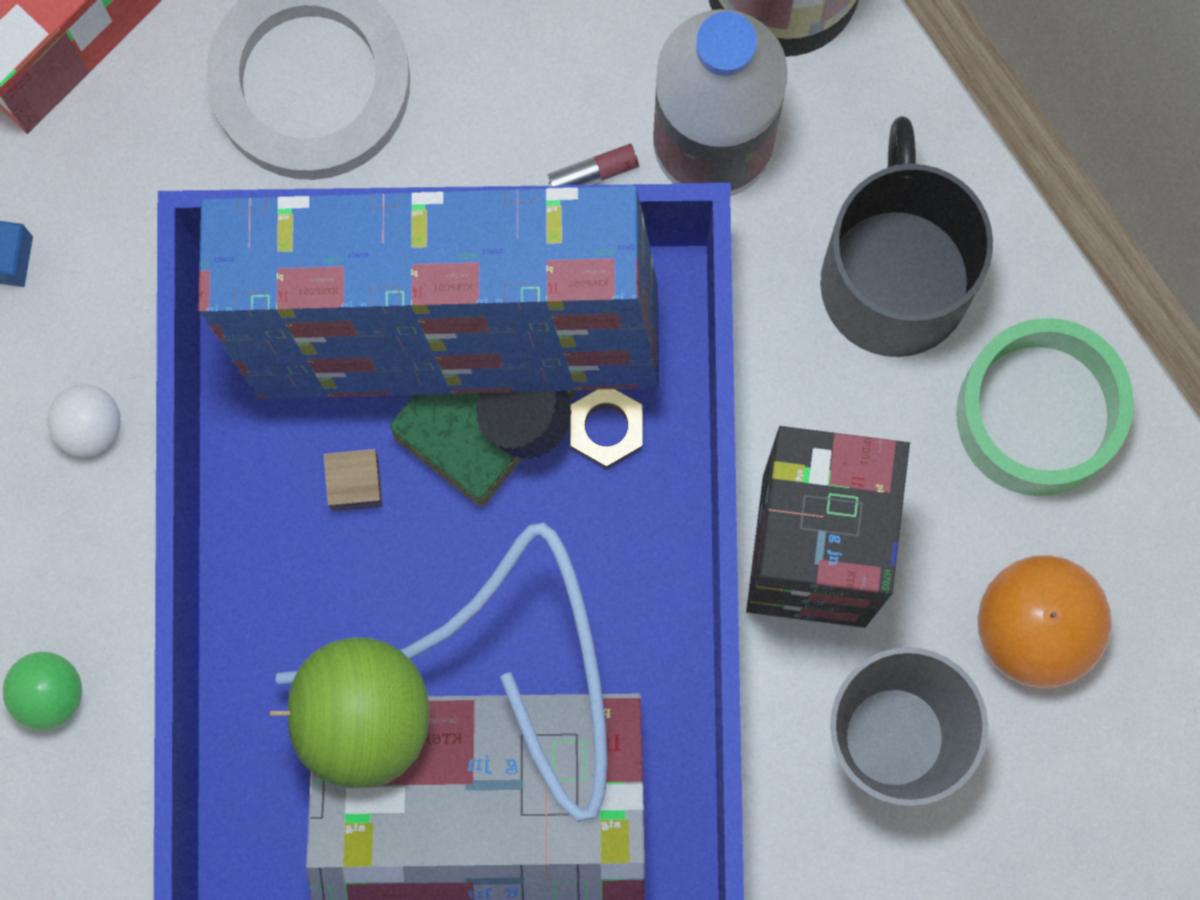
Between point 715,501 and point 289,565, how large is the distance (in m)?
0.244

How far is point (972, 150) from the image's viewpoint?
1.928m

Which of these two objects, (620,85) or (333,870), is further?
(620,85)

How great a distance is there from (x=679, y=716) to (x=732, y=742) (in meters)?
0.121

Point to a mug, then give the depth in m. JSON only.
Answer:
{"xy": [905, 254], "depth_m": 1.916}

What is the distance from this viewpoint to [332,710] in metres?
1.743

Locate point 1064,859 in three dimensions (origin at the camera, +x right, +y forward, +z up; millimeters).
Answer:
(252, 1871, -222)

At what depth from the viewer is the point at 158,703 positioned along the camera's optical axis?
69.45 inches

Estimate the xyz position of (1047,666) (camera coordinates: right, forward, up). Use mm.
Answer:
(238, 1829, -115)

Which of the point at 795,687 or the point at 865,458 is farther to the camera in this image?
the point at 795,687

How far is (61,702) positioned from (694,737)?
34.2 cm

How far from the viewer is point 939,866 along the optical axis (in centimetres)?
187.0

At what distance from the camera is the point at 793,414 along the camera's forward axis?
1907 mm

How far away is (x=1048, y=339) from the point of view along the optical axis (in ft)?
6.191

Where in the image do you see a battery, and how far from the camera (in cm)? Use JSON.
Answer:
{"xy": [597, 167], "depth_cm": 191.3}

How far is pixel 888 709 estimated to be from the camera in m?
1.879

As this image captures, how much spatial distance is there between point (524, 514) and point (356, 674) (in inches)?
7.34

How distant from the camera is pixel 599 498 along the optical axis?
1.897 meters
